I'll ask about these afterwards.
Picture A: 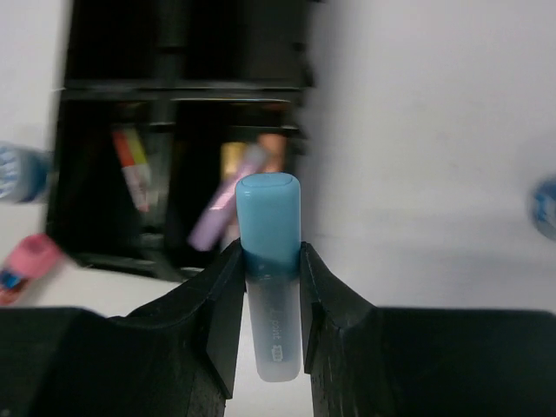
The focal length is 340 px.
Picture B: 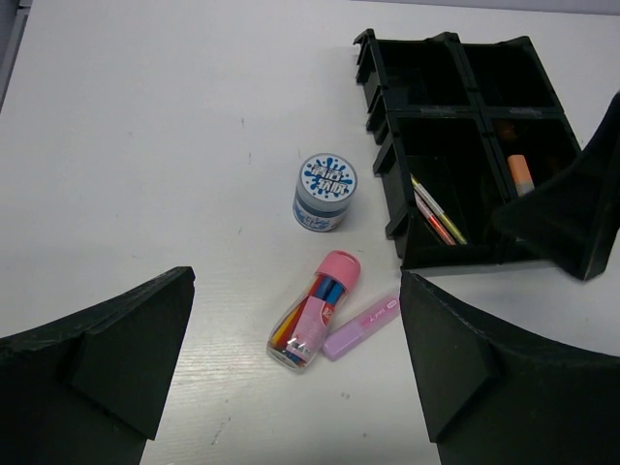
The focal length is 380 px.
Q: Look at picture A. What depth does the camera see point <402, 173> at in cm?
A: approx. 32.8cm
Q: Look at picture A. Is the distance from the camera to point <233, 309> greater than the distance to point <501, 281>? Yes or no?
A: no
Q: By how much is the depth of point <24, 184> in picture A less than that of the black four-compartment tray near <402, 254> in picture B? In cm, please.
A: 8.5cm
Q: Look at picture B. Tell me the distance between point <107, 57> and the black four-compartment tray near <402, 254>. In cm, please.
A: approx. 48.0cm
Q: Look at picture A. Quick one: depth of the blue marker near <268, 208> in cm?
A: approx. 12.1cm
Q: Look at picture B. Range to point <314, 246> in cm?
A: approx. 44.6cm
